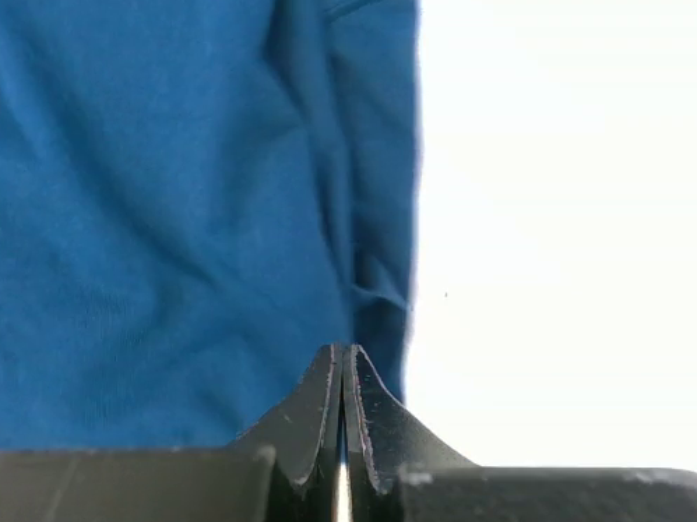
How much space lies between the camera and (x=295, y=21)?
0.518 ft

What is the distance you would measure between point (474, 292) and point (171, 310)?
10.0 centimetres

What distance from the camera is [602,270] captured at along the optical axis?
0.173 metres

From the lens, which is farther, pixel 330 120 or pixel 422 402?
pixel 422 402

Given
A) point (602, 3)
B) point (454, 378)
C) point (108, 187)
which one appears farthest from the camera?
point (454, 378)

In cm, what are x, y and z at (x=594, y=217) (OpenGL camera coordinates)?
(7.5, 1.3, -16.9)

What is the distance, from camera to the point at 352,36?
0.527 feet

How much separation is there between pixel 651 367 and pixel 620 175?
2.60 inches

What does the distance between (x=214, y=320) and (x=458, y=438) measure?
3.94 inches

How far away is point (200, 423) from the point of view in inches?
7.23

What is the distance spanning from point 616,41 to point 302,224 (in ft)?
0.332

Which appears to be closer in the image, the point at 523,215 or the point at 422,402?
the point at 523,215

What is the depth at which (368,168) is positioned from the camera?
0.171 meters

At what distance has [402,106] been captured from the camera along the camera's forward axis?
6.48 inches

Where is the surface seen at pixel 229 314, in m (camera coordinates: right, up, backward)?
(-0.038, -0.017, -0.174)

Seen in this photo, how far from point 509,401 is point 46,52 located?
188mm

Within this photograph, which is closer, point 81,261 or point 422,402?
point 81,261

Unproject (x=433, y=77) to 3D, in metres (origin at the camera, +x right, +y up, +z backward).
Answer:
(0.025, 0.054, -0.166)

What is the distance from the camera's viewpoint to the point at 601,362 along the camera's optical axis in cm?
18.2

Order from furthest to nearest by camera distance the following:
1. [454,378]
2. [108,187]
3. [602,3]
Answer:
[454,378], [108,187], [602,3]

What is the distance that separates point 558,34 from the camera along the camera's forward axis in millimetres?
156

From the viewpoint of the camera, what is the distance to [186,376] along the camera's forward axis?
0.599 feet

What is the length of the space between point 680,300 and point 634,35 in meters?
0.081
